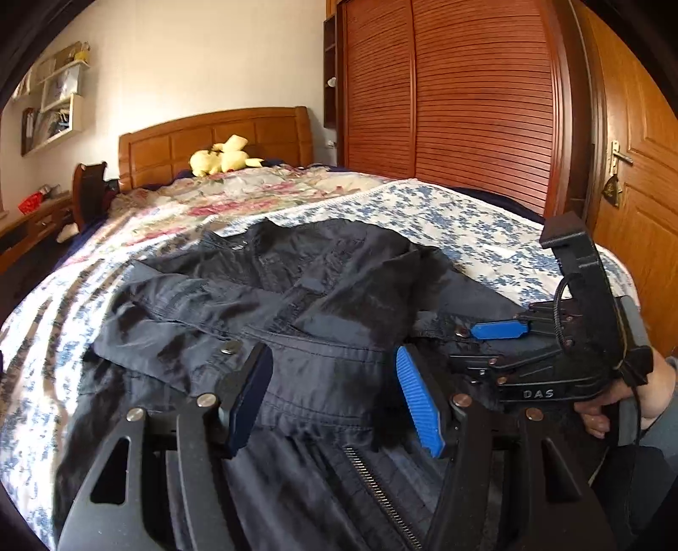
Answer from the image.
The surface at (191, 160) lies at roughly 52.6 inches from the camera.
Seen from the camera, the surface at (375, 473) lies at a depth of 4.9 inches.
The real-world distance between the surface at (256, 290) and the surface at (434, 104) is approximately 42.1 inches.
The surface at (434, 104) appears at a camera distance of 34.0 inches.
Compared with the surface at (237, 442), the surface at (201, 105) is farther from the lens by 51.0 inches.
